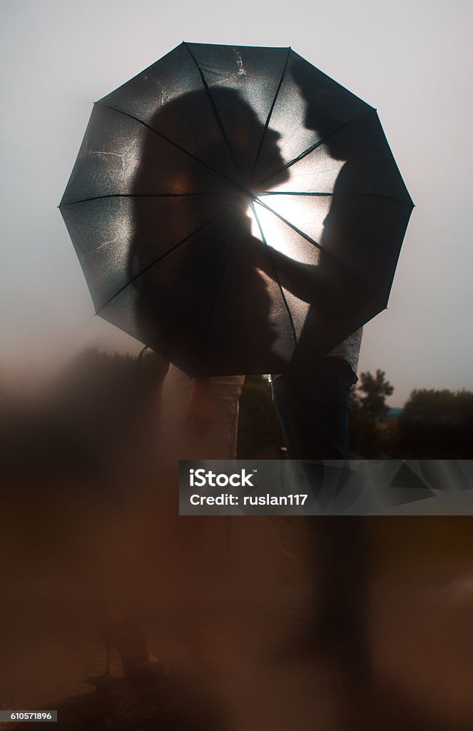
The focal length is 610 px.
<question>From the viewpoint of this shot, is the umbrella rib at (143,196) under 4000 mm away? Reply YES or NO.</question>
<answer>YES.</answer>
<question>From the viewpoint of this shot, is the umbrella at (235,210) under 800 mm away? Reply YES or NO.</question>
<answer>NO.</answer>
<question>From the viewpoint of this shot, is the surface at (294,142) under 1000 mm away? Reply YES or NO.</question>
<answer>NO.</answer>
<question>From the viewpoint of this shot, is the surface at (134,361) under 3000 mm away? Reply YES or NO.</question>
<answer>YES.</answer>
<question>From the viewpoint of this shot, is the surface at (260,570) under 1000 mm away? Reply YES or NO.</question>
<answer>NO.</answer>
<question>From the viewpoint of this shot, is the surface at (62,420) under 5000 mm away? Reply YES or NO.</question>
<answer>YES.</answer>
